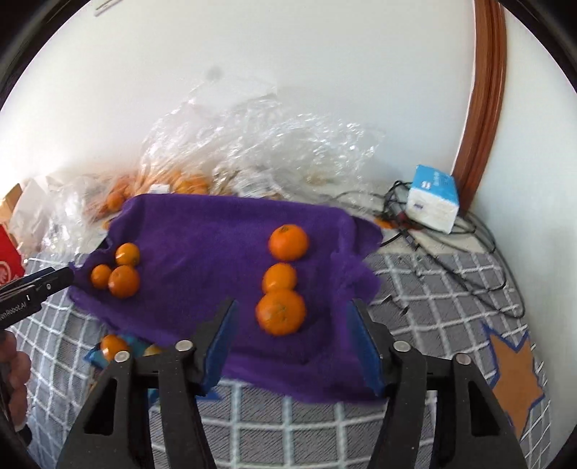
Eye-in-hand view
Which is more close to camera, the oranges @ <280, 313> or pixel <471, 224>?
The oranges @ <280, 313>
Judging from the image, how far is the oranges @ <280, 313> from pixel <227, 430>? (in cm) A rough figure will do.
11 centimetres
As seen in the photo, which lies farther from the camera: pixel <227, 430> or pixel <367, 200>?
Pixel <367, 200>
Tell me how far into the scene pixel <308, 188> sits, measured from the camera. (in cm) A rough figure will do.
33 centimetres
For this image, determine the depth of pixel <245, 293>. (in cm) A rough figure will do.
22 centimetres
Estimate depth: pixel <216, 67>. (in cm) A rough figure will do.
28 centimetres
